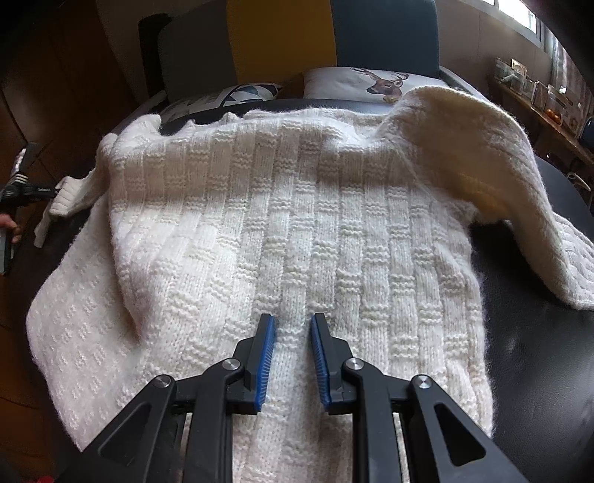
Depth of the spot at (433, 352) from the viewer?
The image puts the spot at (433, 352) at a depth of 96 millimetres.
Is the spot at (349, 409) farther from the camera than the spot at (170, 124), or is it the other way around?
Checking the spot at (349, 409) against the spot at (170, 124), the farther from the camera turns out to be the spot at (170, 124).
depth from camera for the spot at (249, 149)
The distance between the lens and the spot at (249, 149) is 156 millimetres.
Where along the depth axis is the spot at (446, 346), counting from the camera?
The spot at (446, 346) lies at roughly 96 millimetres from the camera.
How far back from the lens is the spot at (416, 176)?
Seen from the camera, the spot at (416, 176) lies at a depth of 149 millimetres.
